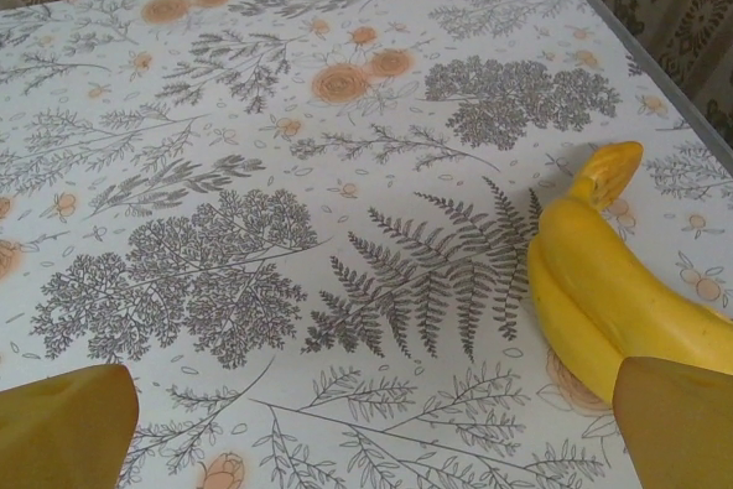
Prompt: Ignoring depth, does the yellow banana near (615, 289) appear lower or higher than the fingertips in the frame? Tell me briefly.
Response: In the frame, the yellow banana near (615, 289) appears higher than the fingertips.

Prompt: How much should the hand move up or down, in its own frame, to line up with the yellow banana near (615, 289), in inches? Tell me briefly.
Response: It's 1.6 inches down in the gripper's frame.

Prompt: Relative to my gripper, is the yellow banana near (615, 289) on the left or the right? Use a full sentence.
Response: The side of the gripper that the yellow banana near (615, 289) is on is the right.

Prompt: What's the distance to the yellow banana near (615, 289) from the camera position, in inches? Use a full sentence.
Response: Along the camera's viewing axis, the yellow banana near (615, 289) is 7.4 inches out.

